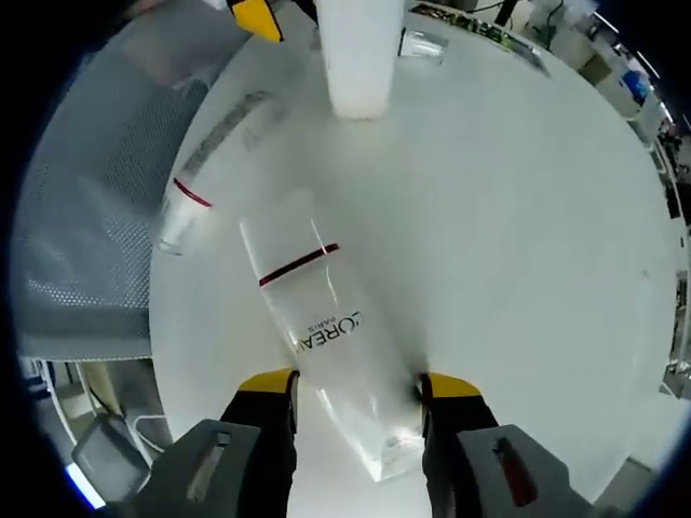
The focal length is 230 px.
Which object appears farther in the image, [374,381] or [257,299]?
[257,299]

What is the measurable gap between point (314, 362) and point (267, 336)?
0.124ft

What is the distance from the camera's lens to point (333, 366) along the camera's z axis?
3.92 inches

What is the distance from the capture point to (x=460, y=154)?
0.128 m

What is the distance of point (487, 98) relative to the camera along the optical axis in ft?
0.436

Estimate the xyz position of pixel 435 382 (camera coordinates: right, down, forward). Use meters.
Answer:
(0.034, 0.050, 0.089)

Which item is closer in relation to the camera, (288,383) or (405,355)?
(288,383)

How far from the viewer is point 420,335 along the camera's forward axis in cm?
12.0

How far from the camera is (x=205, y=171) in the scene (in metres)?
0.101

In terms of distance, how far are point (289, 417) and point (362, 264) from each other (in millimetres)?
83

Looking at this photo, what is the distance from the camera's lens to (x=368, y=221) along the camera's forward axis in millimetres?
124

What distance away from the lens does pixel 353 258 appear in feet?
0.401

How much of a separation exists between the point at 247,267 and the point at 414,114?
14.9 cm

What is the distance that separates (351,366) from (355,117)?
14.6 cm

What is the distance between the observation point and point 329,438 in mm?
115

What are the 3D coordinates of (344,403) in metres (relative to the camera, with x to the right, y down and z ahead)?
(-0.007, 0.064, 0.097)

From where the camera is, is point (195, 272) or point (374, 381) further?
point (195, 272)
